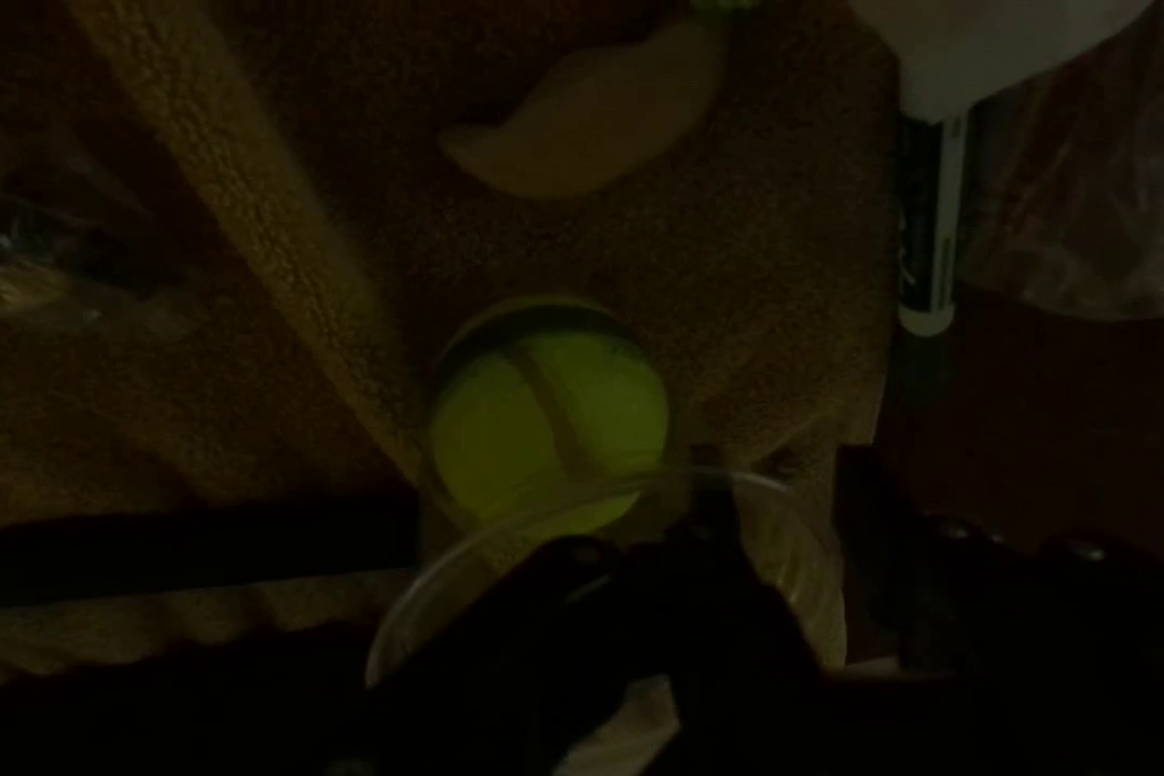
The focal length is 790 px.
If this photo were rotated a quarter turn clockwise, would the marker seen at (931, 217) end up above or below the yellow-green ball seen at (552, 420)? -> below
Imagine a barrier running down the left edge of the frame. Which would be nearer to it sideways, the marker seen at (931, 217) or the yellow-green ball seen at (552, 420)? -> the yellow-green ball
